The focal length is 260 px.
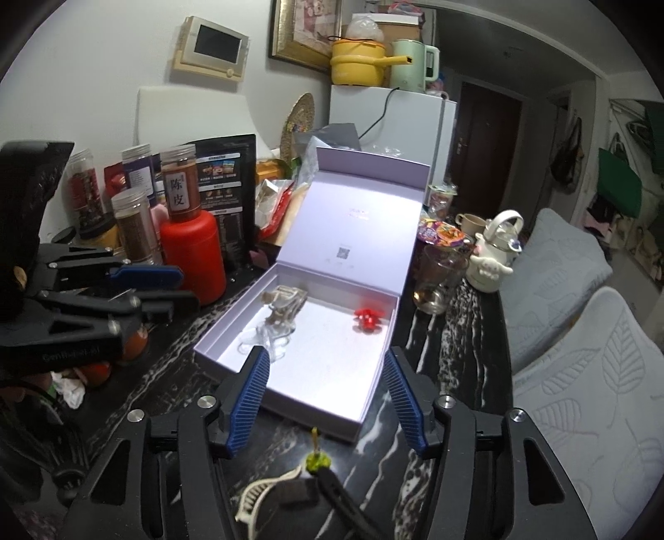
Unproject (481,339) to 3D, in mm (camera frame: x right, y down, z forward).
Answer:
(281, 102, 397)

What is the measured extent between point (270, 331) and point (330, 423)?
166mm

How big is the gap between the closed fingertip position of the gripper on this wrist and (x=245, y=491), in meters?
0.198

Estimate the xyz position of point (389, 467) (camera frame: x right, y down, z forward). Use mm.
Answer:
(72, 211, 232)

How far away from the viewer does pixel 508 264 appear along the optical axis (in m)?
0.438

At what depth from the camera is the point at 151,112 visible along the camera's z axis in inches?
13.61

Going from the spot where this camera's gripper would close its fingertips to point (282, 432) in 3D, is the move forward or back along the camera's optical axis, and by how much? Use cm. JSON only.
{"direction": "forward", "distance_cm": 13.6}

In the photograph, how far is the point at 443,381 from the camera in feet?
1.085

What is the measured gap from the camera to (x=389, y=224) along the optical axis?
1.410ft

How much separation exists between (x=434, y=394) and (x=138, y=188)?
0.415 m

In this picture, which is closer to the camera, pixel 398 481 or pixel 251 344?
pixel 398 481

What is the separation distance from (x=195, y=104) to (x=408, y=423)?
2.244 ft

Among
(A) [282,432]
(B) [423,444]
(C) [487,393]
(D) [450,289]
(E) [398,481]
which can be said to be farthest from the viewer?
(D) [450,289]

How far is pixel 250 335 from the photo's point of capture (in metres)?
0.378

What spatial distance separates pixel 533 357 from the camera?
49.8cm

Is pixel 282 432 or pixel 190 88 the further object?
pixel 190 88

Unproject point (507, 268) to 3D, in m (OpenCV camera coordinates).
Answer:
(0.368, -0.031, 0.428)

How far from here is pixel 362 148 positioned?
93.0 cm

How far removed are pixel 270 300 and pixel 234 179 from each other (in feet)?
0.795

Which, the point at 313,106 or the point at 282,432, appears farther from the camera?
the point at 313,106

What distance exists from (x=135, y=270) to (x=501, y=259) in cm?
58.1

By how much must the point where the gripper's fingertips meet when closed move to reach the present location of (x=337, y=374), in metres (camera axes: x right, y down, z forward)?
(0.013, 0.088, 0.207)

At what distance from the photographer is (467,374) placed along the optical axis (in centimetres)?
33.9

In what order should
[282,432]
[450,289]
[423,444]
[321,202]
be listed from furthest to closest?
[321,202] → [450,289] → [282,432] → [423,444]

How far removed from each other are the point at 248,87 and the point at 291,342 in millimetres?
712

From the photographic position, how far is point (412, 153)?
869 millimetres

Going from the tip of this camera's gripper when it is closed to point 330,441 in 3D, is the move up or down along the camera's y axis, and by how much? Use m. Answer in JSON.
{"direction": "down", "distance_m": 0.148}
